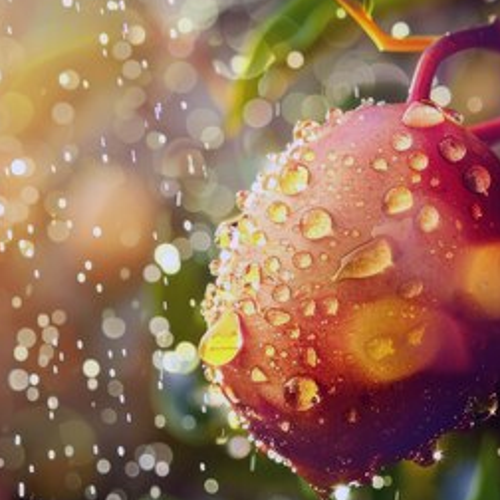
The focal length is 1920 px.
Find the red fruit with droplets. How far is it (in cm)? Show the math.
Position in the image: (370, 290)
Edges: (286, 461), (453, 120)
Apparent size = √((453 − 286)² + (461 − 120)²) = 380 px
Real size ≈ 6.8 cm
Distance from the camera = focal length × real size / apparent size = 1920 × 6.8 / 380 = 34.4 cm
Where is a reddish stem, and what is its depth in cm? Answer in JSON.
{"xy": [461, 44], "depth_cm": 35.8}
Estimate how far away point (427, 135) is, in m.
0.349
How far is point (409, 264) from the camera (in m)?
0.337
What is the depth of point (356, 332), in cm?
33.6
